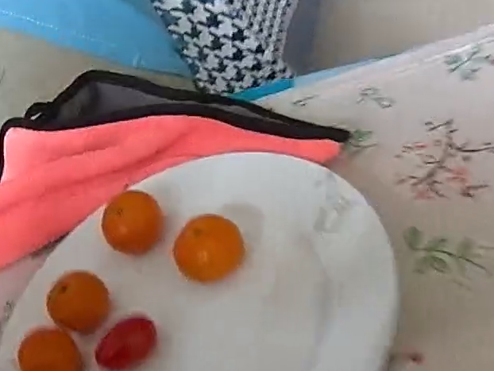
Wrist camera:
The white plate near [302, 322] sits 25 centimeters from the camera.
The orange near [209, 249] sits 27 centimeters from the camera.
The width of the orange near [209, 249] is 3 centimeters.
